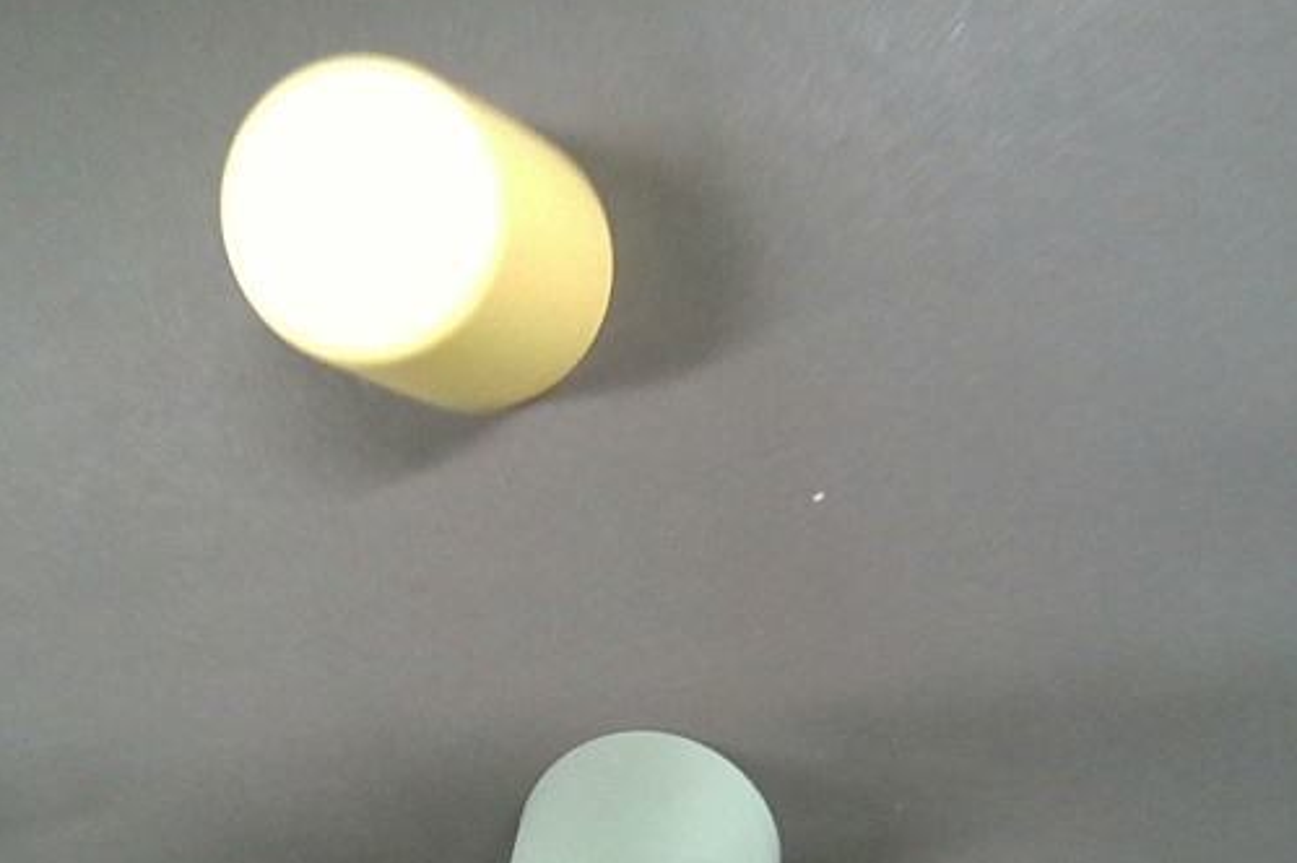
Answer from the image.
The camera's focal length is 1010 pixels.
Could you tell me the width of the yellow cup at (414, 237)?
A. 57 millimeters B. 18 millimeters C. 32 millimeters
A
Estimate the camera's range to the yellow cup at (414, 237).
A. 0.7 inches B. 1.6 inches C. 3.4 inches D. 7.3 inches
D
